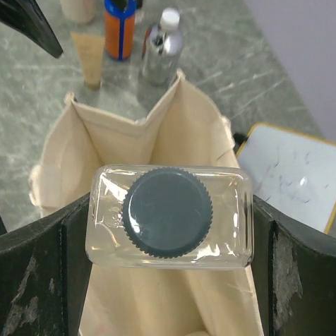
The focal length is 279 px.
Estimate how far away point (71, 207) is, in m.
0.115
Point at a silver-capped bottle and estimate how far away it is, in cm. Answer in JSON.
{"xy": [161, 46], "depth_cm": 49.9}
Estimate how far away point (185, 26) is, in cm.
67.0
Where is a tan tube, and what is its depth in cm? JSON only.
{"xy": [89, 60], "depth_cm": 48.9}
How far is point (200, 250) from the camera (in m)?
0.118
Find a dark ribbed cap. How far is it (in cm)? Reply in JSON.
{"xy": [168, 209], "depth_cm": 10.9}
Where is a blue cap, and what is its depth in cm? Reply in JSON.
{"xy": [119, 12], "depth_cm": 47.8}
